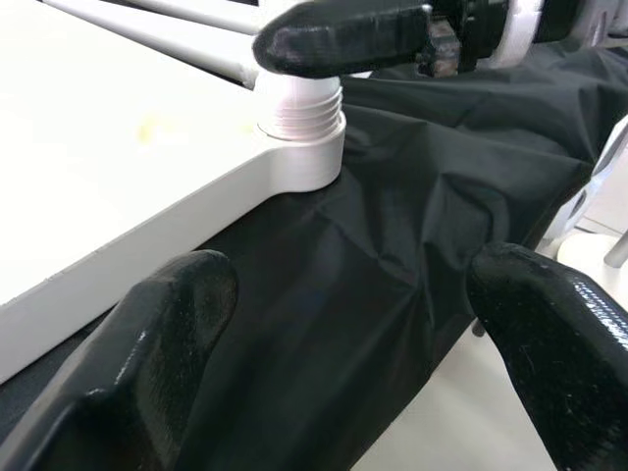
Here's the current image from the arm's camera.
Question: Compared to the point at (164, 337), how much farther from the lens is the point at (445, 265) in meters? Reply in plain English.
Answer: The additional distance from the camera to the point at (445, 265), beyond the point at (164, 337), is 0.130 metres.

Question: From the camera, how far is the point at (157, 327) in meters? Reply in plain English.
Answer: The camera's distance to the point at (157, 327) comes out to 0.063 metres.

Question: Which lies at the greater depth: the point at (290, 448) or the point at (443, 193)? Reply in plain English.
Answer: Given the point at (290, 448) and the point at (443, 193), the farther one from the lens is the point at (443, 193).

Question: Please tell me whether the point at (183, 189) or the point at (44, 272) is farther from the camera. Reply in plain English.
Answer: In terms of distance to the camera, between the point at (183, 189) and the point at (44, 272) the larger belongs to the point at (183, 189).

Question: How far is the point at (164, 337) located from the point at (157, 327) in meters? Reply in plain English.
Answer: Straight-line distance, the point at (164, 337) to the point at (157, 327): 0.002 metres.

